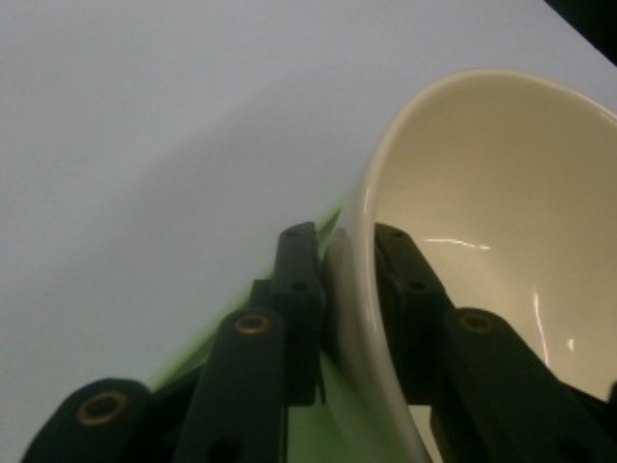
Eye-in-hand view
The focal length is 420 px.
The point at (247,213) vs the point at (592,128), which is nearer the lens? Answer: point at (592,128)
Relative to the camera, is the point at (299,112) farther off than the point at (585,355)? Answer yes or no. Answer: yes
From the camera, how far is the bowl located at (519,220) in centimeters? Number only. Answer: 13.8
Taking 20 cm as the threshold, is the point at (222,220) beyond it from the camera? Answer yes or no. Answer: no
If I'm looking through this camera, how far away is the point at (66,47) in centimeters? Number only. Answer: 13.8
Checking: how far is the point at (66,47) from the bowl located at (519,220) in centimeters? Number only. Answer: 16.2
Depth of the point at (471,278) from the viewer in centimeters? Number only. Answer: 14.1
